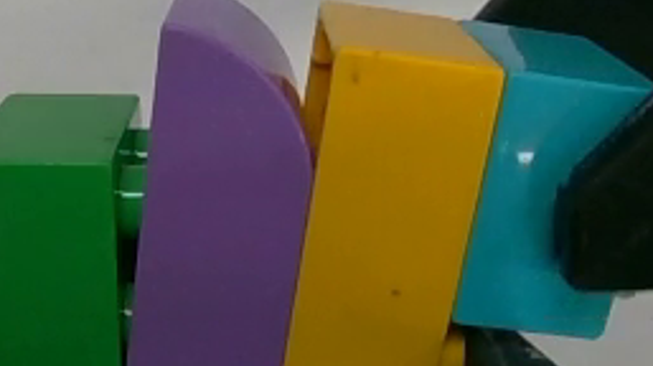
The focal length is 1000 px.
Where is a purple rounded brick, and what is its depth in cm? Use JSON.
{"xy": [227, 161], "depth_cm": 11.0}
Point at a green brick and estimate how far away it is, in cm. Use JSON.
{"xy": [36, 174], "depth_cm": 11.1}
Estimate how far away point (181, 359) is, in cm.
11.9
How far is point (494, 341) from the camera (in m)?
0.123
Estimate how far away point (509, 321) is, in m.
0.118
